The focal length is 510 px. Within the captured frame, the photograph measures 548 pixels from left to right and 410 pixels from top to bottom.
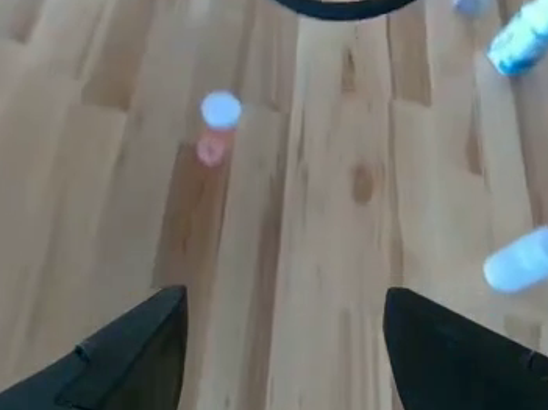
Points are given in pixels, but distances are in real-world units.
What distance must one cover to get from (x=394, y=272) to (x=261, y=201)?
0.12 metres

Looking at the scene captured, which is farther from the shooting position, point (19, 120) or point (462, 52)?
point (462, 52)

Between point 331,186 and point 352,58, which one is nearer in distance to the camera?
point 331,186

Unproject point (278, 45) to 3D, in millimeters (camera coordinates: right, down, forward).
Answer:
(4, -144, 465)

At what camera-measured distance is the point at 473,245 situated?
418 mm

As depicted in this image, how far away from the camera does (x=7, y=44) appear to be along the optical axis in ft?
1.30

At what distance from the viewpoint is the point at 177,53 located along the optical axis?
43.4cm

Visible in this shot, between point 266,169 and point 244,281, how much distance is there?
0.314 feet

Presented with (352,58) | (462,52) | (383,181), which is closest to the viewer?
(383,181)

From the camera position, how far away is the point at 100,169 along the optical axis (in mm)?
369

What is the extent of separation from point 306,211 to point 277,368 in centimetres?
12.3

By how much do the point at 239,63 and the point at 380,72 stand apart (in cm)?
13.3

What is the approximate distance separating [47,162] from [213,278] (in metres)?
0.15

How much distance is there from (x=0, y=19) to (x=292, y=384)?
36.7 cm

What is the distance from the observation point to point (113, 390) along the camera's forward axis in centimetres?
6.1

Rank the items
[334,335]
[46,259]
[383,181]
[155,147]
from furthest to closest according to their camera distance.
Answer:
1. [383,181]
2. [155,147]
3. [334,335]
4. [46,259]

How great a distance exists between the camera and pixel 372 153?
43.6cm

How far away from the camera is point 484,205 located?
0.44 m

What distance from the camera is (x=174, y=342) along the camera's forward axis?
89 millimetres

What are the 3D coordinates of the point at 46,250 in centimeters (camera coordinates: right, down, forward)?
(-15.4, 3.1, 33.2)

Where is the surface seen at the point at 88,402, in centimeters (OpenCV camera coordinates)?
(-2.2, 2.3, 5.7)

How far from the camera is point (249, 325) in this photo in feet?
1.13

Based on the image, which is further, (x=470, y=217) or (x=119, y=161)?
(x=470, y=217)
